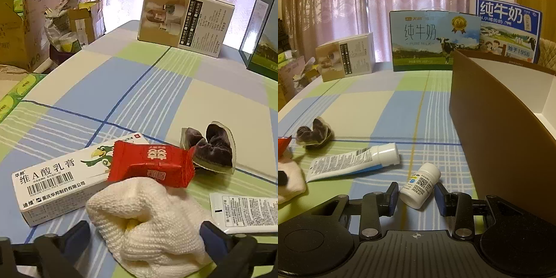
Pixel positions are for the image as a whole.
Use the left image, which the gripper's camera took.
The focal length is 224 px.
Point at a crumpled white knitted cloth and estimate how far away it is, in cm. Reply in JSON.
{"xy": [151, 228], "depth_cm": 12.9}
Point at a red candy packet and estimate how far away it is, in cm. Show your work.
Location: (151, 165)
Edges: (111, 161), (193, 167)
Apparent size = √((193 - 111)² + (167 - 161)²) = 82 px
Actual size ≈ 6.0 cm
Depth = focal length · actual size / apparent size = 224 · 6.0 / 82 = 16.4 cm
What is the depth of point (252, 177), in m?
0.23
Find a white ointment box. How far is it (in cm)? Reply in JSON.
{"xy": [55, 184], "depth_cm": 16.0}
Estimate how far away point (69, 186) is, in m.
0.16
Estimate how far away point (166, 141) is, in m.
0.24
